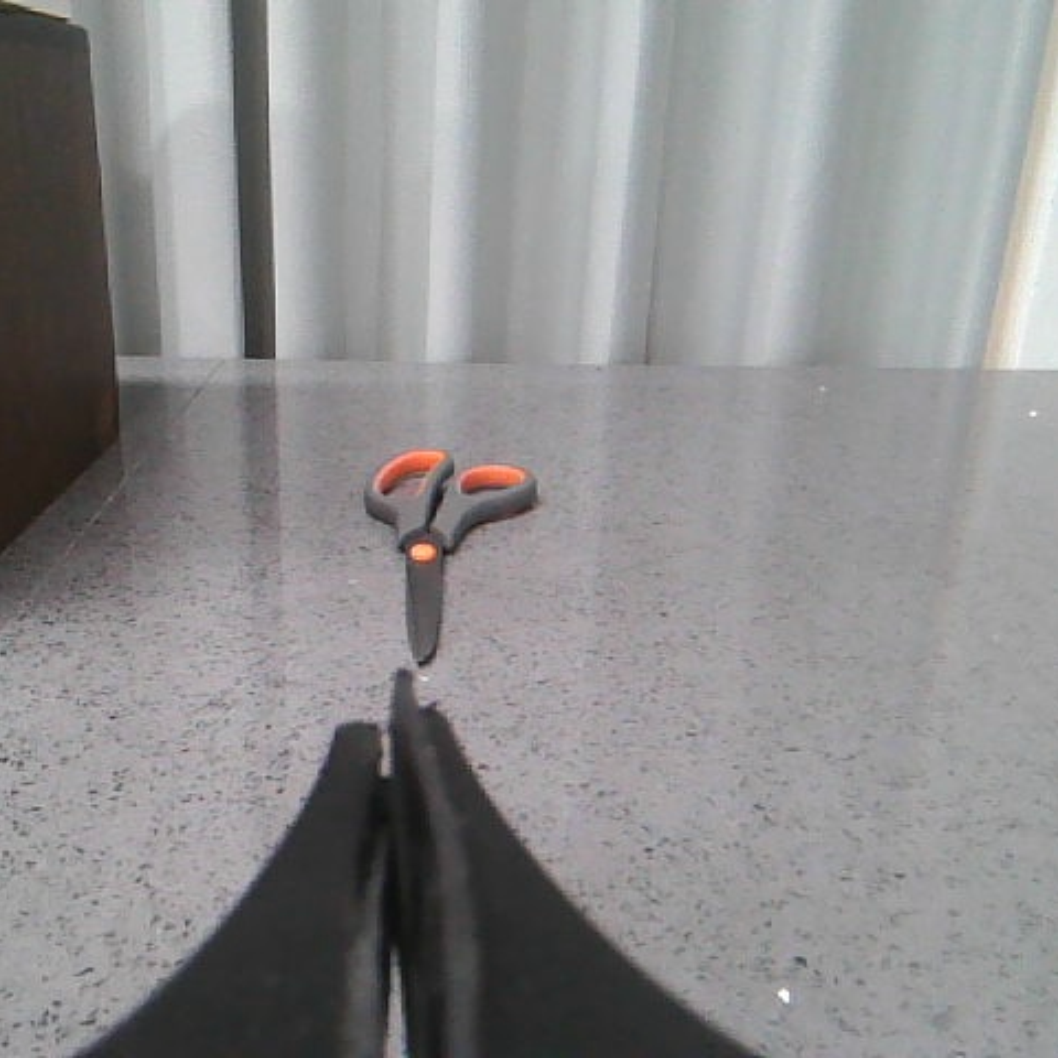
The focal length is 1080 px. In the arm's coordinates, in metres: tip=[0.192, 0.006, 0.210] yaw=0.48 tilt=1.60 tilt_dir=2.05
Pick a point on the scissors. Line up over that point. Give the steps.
Scissors: at (435, 536)
Spot straight below the gripper: below the image
Offset right in the image ~ 0.016 m
Offset up in the image ~ 0.320 m
Image right, in the arm's axes = (cos(yaw), sin(yaw)) = (cos(0.48), sin(0.48)) = (0.887, 0.462)
Image up, in the arm's axes = (-sin(yaw), cos(yaw)) = (-0.462, 0.887)
Move = offset right * image right + offset up * image up = 0.016 * (0.887, 0.462) + 0.320 * (-0.462, 0.887) = (-0.134, 0.291) m
Target = tip + move = (0.192, 0.006) + (-0.134, 0.291) = (0.058, 0.297) m
Length of the move = sqrt((-0.134)**2 + 0.291**2) = 0.320 m
Lined up to begin with (within 0.02 m)? 0.320 >= 0.02, so no
